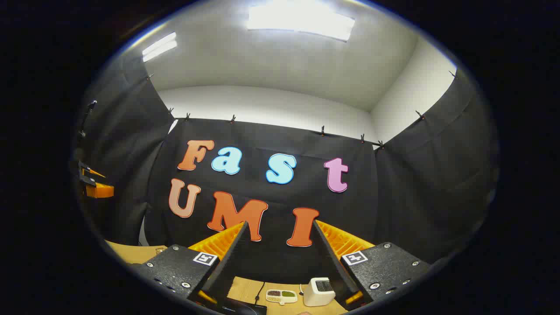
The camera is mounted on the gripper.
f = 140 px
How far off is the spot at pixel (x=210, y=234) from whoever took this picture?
approx. 0.684 m

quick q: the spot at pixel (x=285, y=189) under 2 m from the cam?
yes

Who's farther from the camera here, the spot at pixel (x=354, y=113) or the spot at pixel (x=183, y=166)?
the spot at pixel (x=354, y=113)

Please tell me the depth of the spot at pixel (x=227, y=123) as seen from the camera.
approx. 1.016 m

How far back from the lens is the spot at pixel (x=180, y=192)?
approx. 0.747 m

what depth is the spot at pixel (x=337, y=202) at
approx. 0.774 m

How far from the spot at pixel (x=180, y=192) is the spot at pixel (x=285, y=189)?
approx. 0.714 m

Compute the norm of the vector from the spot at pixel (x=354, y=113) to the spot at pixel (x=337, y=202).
approx. 2.001 m

